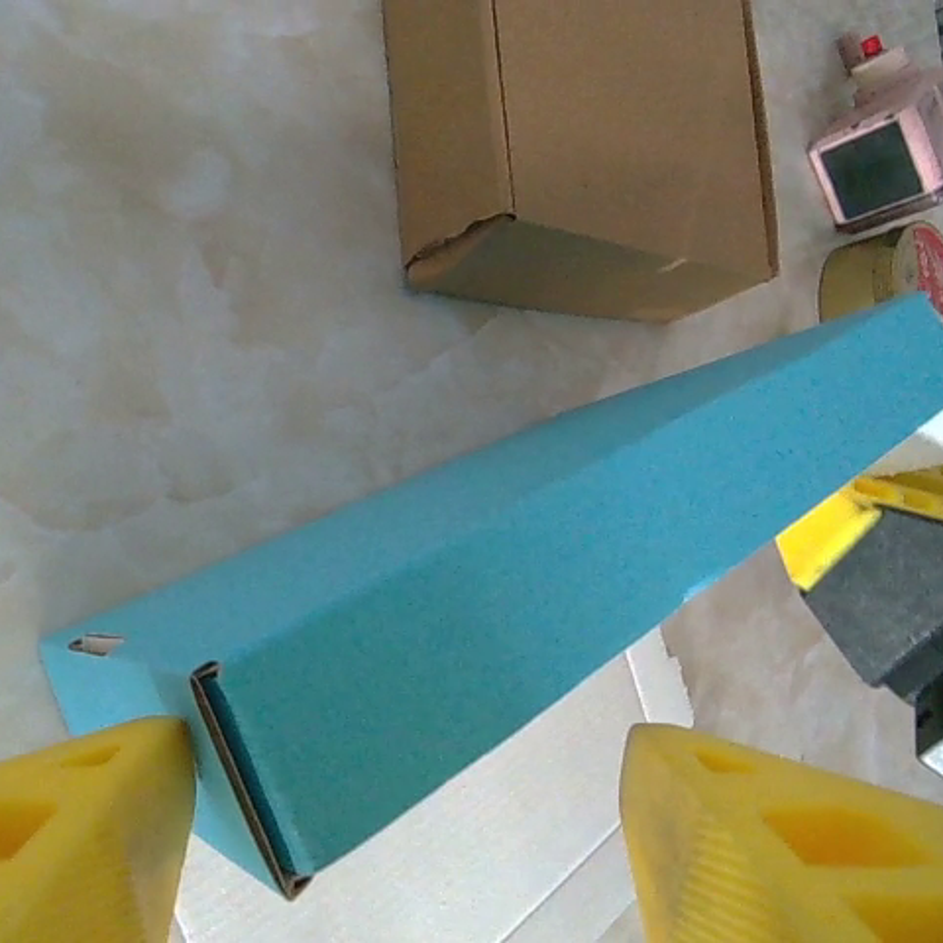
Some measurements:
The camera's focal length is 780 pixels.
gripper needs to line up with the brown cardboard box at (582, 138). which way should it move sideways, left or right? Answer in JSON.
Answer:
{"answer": "right"}
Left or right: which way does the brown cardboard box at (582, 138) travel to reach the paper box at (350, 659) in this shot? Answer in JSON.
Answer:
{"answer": "left"}
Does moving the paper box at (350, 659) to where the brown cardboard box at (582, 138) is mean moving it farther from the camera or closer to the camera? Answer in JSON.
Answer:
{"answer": "farther"}
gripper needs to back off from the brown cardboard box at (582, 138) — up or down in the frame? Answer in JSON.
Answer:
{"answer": "down"}
